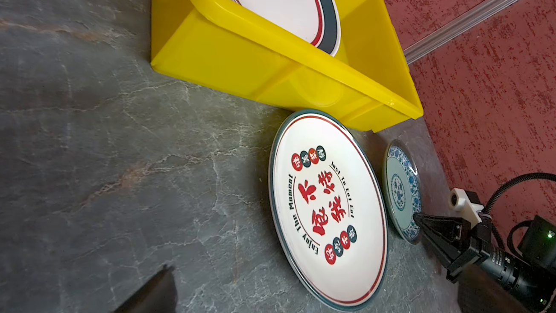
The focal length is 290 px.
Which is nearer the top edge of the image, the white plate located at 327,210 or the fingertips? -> The white plate located at 327,210.
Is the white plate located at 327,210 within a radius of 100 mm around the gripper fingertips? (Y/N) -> N.
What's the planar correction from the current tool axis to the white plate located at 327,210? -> 14 mm right and 143 mm down.
